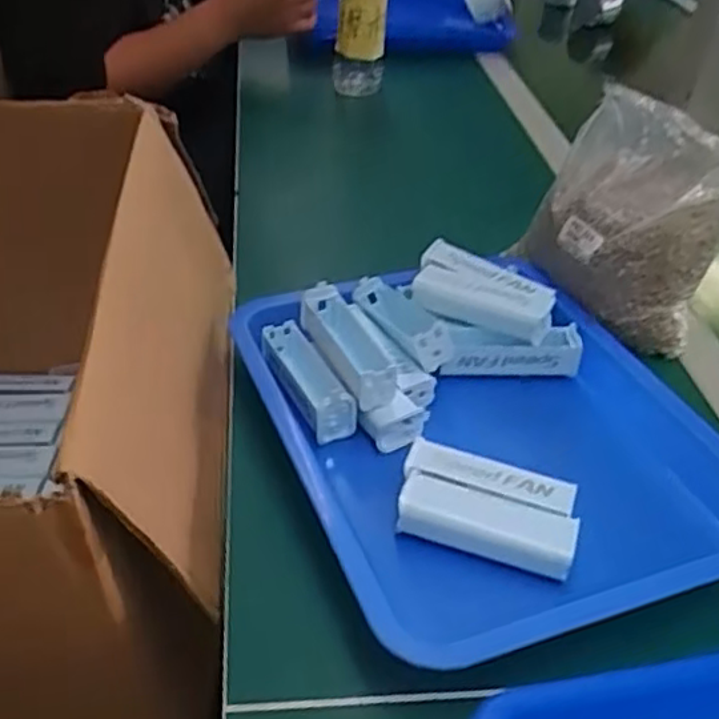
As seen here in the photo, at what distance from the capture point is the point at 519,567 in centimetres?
47.2

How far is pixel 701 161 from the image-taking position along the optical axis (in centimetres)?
63.2

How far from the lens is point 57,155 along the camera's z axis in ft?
2.240

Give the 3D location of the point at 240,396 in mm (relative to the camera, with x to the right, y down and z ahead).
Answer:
(-92, 28, 626)

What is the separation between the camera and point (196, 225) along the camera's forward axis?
2.087 ft

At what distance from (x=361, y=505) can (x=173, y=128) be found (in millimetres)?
333

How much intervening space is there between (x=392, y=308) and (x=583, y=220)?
0.165 meters

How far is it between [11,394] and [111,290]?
0.410 metres

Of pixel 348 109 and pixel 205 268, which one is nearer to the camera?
pixel 205 268

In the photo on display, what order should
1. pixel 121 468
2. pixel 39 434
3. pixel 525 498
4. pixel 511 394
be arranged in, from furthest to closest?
pixel 39 434
pixel 511 394
pixel 525 498
pixel 121 468

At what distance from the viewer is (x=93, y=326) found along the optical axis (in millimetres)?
430

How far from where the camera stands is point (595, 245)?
624 millimetres

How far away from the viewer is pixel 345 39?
1.034 metres

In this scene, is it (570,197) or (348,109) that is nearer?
(570,197)

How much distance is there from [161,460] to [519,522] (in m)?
0.211

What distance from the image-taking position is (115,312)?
1.495 feet

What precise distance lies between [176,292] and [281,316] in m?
0.087

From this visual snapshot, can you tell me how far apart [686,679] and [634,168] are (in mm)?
383

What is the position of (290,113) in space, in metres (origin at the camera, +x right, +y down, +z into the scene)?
(-0.095, -0.338, 1.122)

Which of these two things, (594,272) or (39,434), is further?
(39,434)

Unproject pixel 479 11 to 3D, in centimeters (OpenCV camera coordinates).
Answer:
(18.3, -53.1, 125.9)

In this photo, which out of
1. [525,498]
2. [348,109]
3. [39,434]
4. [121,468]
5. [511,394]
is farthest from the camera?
[348,109]

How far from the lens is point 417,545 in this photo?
1.592 feet
